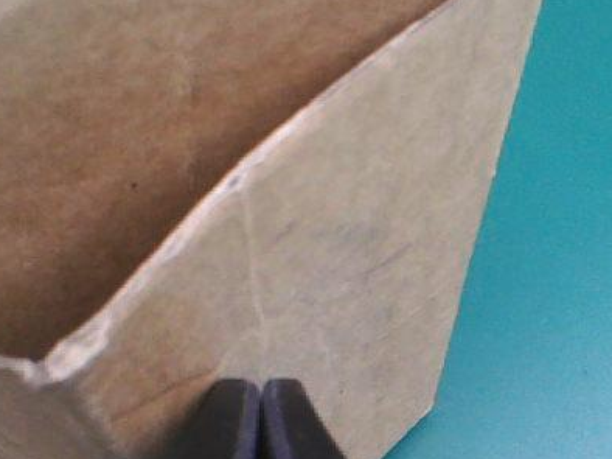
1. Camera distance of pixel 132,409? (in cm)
10.4 centimeters
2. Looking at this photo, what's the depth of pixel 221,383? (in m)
0.115 meters
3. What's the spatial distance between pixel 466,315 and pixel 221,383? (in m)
0.196 meters
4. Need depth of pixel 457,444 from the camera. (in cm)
26.9 centimeters
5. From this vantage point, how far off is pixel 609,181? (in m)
0.325 meters
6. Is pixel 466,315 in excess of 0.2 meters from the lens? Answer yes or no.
yes
